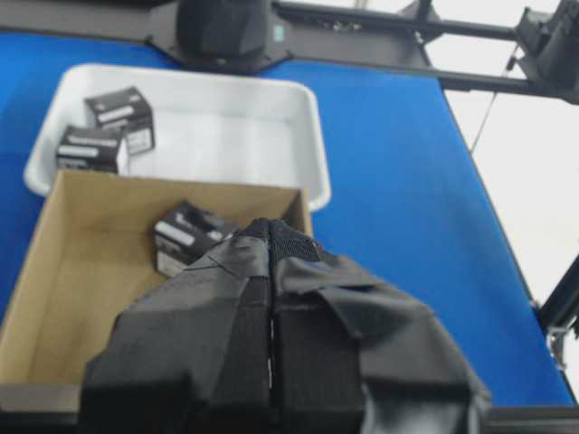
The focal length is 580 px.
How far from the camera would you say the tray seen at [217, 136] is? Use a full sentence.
The tray seen at [217, 136] lies at roughly 0.686 metres from the camera.
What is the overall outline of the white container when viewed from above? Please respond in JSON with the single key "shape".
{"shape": "rectangle with rounded corners"}
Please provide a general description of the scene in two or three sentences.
A dark gripper reaches in from the bottom of the view over an open brown container that holds a small black box with white markings. Behind it is a white container with two similar black boxes inside. Both containers rest on a blue surface, and dark bars are visible at the top and on the right.
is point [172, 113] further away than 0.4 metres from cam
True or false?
True.
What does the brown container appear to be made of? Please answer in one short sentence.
The brown container appears to be made of cardboard.
